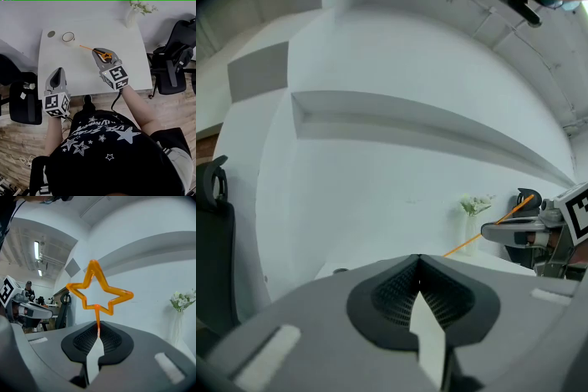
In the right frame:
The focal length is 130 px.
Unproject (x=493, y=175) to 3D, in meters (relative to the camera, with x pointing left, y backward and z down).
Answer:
(-0.692, -0.681, -0.144)

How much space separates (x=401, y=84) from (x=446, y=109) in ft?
0.763

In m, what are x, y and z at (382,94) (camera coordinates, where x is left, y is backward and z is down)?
(0.053, -0.431, -0.410)

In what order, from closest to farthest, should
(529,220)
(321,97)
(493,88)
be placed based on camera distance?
(529,220)
(321,97)
(493,88)

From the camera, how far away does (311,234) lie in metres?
0.526

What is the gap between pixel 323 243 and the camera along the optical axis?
0.532 metres

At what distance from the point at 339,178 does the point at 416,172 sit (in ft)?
1.172

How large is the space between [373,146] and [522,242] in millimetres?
620

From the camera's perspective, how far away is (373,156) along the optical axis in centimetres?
57.8

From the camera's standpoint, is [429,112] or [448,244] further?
[448,244]

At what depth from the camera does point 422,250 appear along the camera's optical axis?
0.590 metres

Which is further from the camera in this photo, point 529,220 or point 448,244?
point 448,244

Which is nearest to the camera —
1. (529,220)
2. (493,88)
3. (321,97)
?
(529,220)

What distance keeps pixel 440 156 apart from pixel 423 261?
0.641 m

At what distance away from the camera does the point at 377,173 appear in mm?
578

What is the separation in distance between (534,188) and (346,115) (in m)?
1.680

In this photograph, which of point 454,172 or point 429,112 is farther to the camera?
point 454,172

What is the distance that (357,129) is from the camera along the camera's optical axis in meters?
0.571

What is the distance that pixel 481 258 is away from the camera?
490 mm

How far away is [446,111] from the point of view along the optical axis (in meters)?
0.479

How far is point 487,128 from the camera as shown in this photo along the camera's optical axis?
0.526 meters

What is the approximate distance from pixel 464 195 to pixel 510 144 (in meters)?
0.557

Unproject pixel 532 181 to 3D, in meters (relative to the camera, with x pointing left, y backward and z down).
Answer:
(-1.365, -0.771, -0.144)
